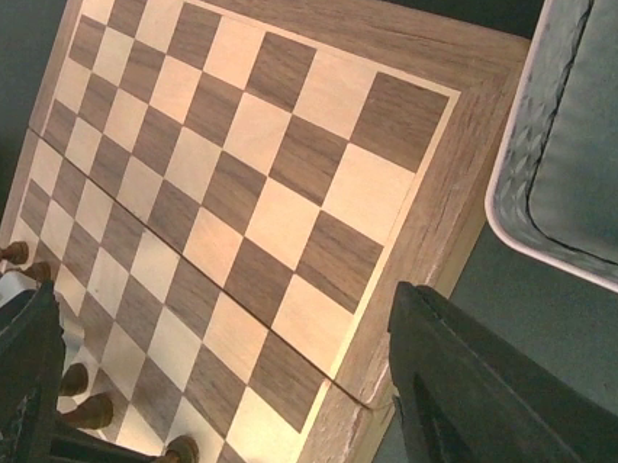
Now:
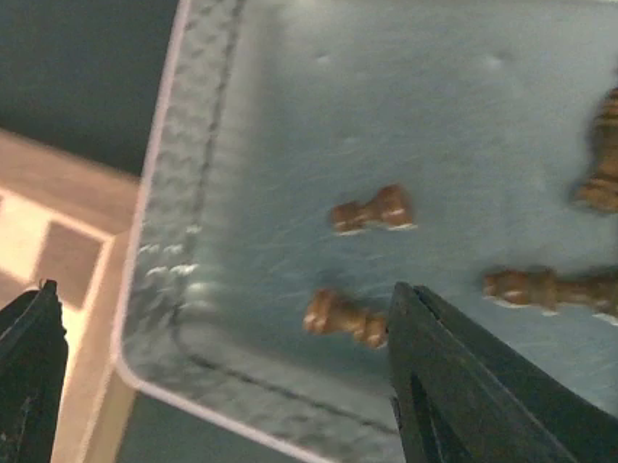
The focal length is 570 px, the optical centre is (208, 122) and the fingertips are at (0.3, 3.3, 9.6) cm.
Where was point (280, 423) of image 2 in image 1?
out of view
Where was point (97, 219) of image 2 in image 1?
[440, 73]
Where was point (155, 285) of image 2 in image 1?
[522, 150]
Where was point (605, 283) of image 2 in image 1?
out of view
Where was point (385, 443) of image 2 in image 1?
out of view
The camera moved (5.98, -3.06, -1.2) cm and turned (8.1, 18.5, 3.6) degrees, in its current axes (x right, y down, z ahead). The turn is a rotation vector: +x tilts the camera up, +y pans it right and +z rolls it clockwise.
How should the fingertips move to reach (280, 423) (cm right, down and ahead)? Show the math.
Same point in image 1: out of view, so can't triangulate
Estimated depth ~ 17.9 cm
Right of the camera = (x - centre x) * depth / focal length = (280 - 208) * 17.9 / 570 = 2.3 cm
Down from the camera = (y - centre y) * depth / focal length = (423 - 122) * 17.9 / 570 = 9.5 cm
Offset = (right, down, depth) - fingertips = (2.3, 9.5, 17.9) - (0.3, 3.3, 9.6) = (2.0, 6.2, 8.3) cm
Between the fingers? no
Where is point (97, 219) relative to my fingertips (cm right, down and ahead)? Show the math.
Same point in image 1: (440, 73)
Lens distortion: small
Corrected for the turn = (440, 73) rotated by (-8.1, -18.5, -3.6) degrees = (243, 147)
Parallax in x = 243 - 97 = 146 px
Pixels from centre = 243 - 208 = 35 px
Depth = (focal length * move right - pixels from centre * move ahead) / parallax = (570 * 5.98 - 35 * (-1.2)) / 146 = (3408.6 - (-42)) / 146 = 3450.6 / 146 = 23.6 cm
Right of the camera = (x - centre x) * depth / focal length = (97 - 208) * 23.6 / 570 = -4.6 cm
Down from the camera = (y - centre y) * depth / focal length = (219 - 122) * 23.6 / 570 = 4.0 cm
Offset = (right, down, depth) - fingertips = (-4.6, 4.0, 23.6) - (0.3, 3.3, 9.6) = (-4.9, 0.7, 14.0) cm
Between the fingers? no
